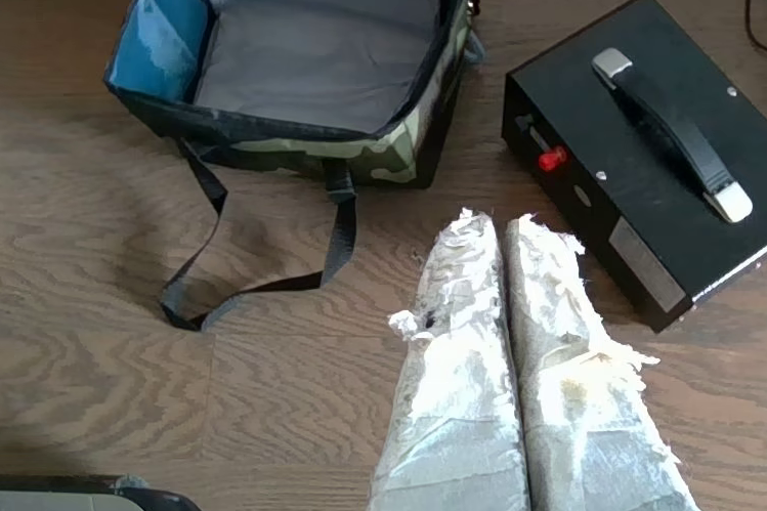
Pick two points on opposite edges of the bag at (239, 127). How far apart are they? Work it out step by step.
Real span: about 30.6 cm
Edges: (125, 105), (435, 167)
Apparent span = sqrt((435 - 125)^2 + (167 - 105)^2) = 316 px
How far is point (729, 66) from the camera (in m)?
0.771
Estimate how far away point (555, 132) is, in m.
0.600
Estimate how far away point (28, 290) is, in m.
0.731
